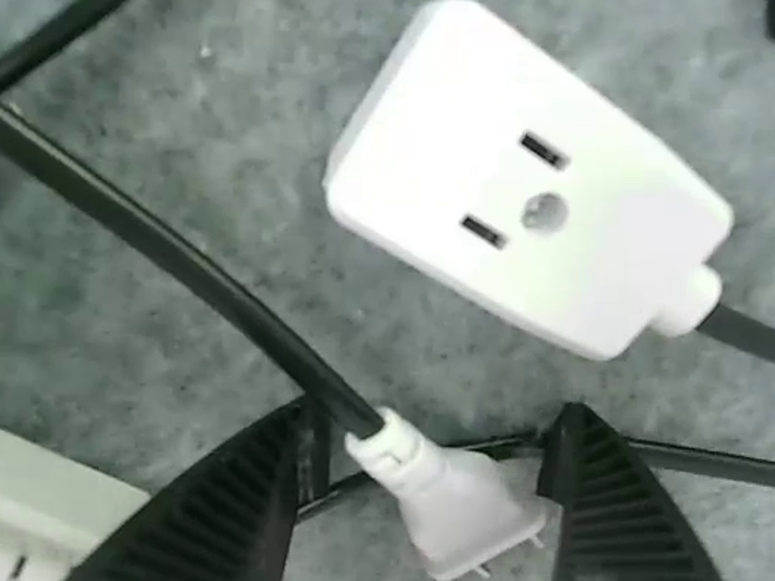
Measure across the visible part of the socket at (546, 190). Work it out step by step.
Physical span ≈ 2.8 cm
Endpoints: (477, 302), (603, 98)
Span in the image = √((603 - 477)² + (302 - 98)²) = 240 px
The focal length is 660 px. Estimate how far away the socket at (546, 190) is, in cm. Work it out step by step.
Distance = focal length · physical span / span in the image = 660 · 2.8 / 240 = 7.7 cm
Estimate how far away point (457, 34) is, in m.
0.071
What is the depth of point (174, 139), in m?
0.093
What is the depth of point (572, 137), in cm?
7.7
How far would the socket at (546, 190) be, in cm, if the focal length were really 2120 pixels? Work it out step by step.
Distance = focal length · physical span / span in the image = 2120 · 2.8 / 240 = 24.7 cm
